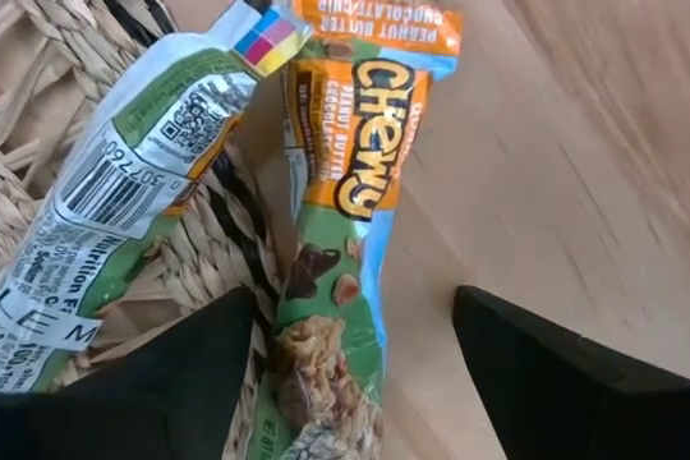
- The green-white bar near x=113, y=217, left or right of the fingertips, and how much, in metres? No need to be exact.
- Maybe 0.05 metres to the left.
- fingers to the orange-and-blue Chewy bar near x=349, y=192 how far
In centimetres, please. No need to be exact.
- I'd put it at 4 centimetres.
